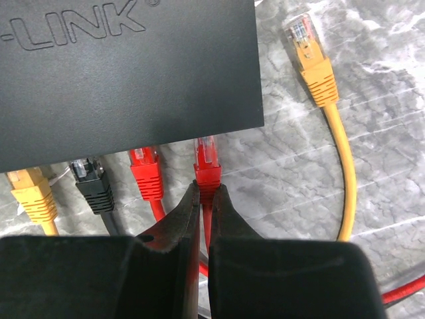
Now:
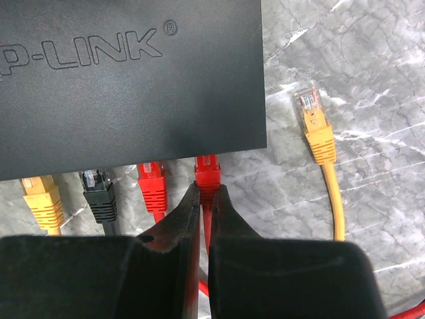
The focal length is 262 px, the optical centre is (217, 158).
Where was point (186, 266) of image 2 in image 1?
on the gripper
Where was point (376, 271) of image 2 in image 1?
[398, 224]
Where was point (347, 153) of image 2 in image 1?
[377, 89]
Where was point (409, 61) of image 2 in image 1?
out of view
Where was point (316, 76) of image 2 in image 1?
out of view
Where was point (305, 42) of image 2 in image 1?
out of view
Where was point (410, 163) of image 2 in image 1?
out of view
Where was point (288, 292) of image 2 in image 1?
on the gripper
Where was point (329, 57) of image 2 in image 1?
out of view
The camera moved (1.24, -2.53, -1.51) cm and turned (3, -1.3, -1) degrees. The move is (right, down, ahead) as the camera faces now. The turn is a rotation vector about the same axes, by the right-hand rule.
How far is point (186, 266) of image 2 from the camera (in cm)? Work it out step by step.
Same point in image 1: it moves with the camera, so can't triangulate
Estimated depth ≈ 6.2 cm
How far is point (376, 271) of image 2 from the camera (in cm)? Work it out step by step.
Same point in image 1: (398, 224)
Lens distortion: small
Corrected for the turn = (398, 224) rotated by (-3, 1.3, 1) degrees = (408, 243)
Shift in x = 408 − 376 = 32 px
Pixels from centre = 408 − 217 = 191 px
Depth = (focal length × move right − pixels from centre × move ahead) / shift = (262 × 1.24 − 191 × (-1.51)) / 32 = (324.88 − (-288.41)) / 32 = 613.29 / 32 = 19.2 cm
